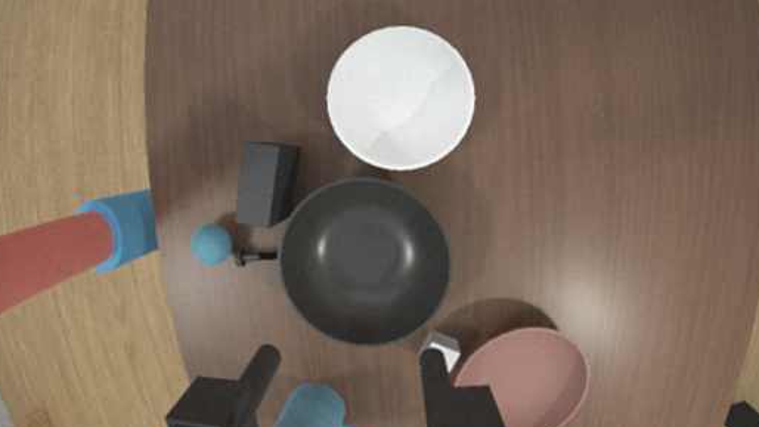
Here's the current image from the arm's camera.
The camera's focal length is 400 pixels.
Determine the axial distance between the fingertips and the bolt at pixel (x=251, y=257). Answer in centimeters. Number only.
22.3
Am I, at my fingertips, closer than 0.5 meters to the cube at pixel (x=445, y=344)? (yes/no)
yes
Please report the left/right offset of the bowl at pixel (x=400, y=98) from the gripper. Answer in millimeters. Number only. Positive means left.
-27
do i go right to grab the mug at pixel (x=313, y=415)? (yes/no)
no
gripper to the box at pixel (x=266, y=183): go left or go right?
left
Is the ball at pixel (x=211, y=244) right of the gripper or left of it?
left
